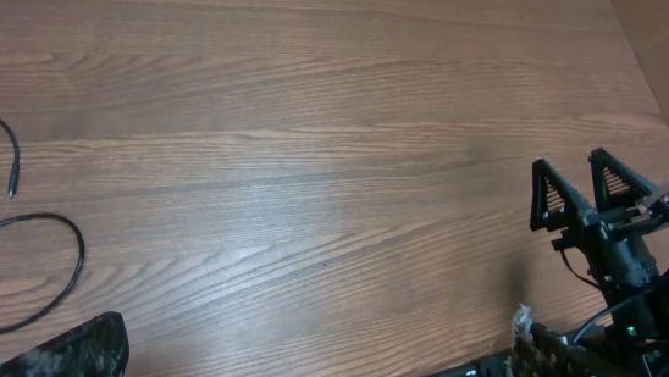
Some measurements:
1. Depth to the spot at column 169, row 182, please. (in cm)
49.4
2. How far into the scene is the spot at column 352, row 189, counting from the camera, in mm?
576
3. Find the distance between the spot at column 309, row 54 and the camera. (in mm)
627
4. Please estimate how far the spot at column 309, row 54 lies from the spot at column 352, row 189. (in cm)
22.8
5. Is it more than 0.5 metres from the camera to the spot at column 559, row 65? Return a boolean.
true
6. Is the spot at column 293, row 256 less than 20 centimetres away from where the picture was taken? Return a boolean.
false
